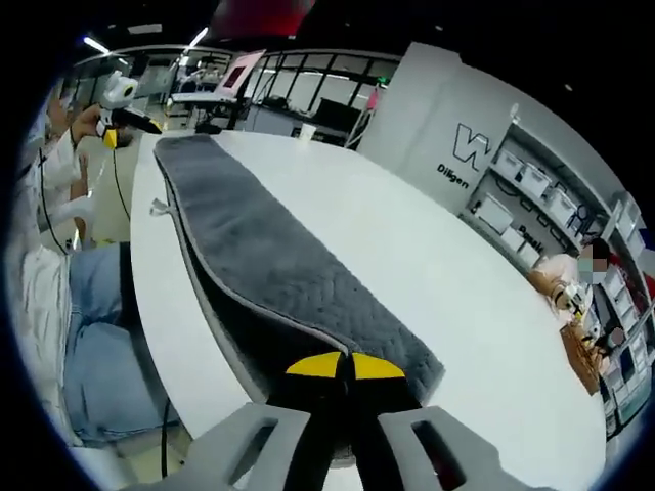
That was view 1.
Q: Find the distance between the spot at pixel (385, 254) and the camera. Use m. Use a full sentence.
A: The spot at pixel (385, 254) lies at roughly 0.370 m from the camera.
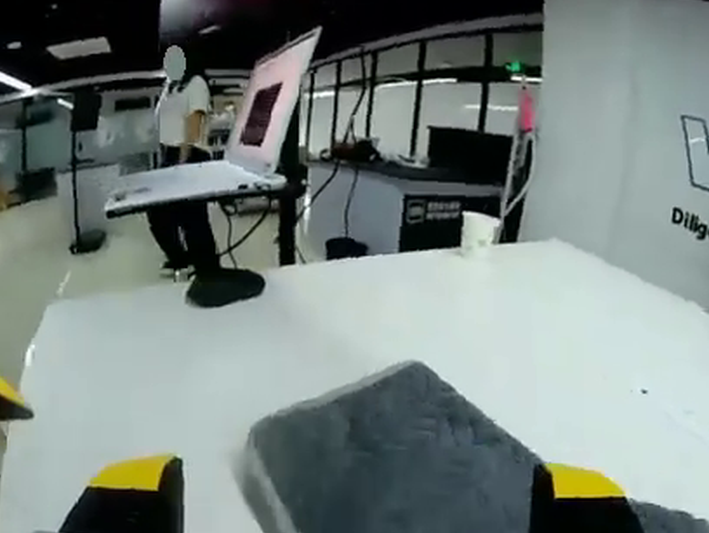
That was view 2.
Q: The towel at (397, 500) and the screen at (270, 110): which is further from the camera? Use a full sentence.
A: Comparing the towel at (397, 500) with the screen at (270, 110), the object at greater depth is the screen.
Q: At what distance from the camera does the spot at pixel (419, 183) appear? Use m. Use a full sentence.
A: The z-distance from the camera to the spot at pixel (419, 183) is 2.201 m.
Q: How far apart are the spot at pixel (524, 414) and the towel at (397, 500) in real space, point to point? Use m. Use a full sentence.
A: distance from the spot at pixel (524, 414) to the towel at (397, 500) is roughly 0.168 m
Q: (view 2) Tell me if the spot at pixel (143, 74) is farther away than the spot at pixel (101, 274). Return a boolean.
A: true
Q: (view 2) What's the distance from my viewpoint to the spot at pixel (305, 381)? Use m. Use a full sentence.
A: Seen from the camera, the spot at pixel (305, 381) lies at a depth of 0.314 m.
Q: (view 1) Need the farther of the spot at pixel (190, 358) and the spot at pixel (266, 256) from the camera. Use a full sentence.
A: Depth comparison of the spot at pixel (190, 358) and the spot at pixel (266, 256): the farther is the spot at pixel (266, 256).
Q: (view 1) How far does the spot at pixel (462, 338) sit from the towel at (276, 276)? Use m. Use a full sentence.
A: The direct distance between the towel at (276, 276) and the spot at pixel (462, 338) works out to 0.275 m.
